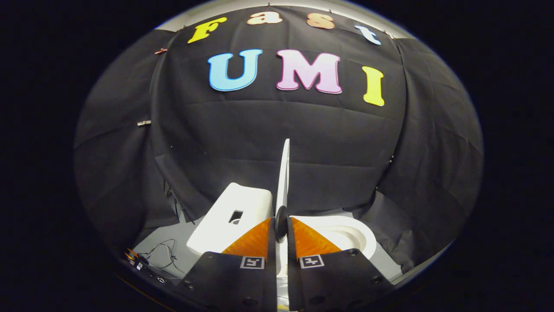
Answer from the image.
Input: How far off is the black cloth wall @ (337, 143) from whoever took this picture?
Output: I'd say 82.8 centimeters.
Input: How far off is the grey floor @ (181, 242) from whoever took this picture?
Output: I'd say 73.2 centimeters.
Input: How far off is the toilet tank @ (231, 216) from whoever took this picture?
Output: I'd say 40.5 centimeters.
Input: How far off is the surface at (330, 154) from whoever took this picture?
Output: I'd say 86.7 centimeters.
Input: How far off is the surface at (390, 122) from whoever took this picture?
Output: I'd say 72.0 centimeters.
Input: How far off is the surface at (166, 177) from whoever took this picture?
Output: I'd say 83.4 centimeters.
